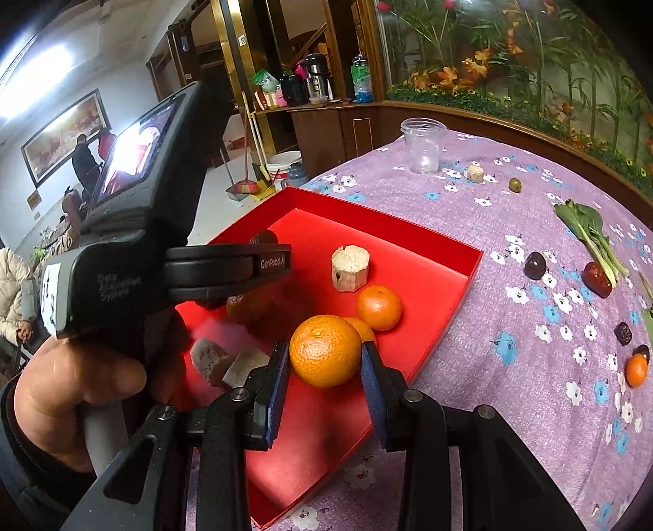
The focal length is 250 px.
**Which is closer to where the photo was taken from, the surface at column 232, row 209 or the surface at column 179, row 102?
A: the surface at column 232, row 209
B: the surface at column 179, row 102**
B

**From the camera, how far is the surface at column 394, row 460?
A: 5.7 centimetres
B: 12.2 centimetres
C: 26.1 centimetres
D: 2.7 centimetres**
B

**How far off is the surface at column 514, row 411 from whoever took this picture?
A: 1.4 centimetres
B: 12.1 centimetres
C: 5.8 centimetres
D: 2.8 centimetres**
B

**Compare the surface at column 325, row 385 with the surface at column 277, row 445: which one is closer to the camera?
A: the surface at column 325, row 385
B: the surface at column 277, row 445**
A

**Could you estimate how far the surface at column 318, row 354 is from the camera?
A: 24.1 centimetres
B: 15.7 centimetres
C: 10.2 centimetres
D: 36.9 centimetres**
C

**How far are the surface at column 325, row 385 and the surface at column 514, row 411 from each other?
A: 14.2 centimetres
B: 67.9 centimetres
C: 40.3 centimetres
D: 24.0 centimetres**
A

